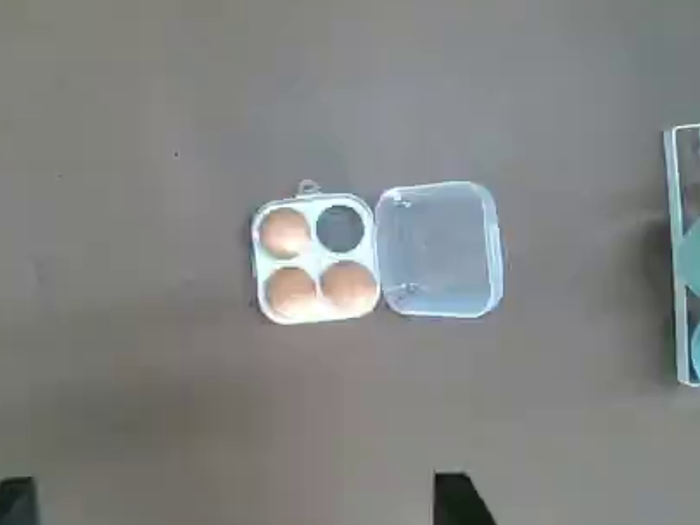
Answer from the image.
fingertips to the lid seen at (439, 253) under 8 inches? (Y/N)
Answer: N
